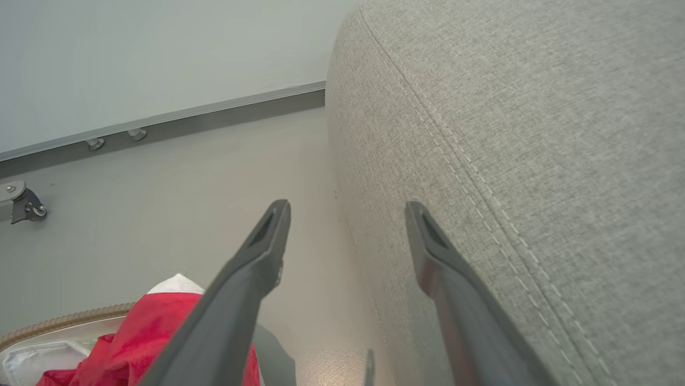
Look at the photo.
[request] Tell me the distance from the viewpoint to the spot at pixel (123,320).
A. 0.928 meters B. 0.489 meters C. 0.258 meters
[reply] C
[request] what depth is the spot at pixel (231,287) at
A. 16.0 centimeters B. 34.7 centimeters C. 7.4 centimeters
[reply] C
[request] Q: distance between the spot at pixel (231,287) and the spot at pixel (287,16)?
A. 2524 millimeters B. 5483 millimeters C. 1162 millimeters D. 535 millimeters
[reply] D
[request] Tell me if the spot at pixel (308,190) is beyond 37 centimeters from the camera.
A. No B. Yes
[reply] B
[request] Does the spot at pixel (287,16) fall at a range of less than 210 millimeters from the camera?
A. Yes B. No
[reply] B
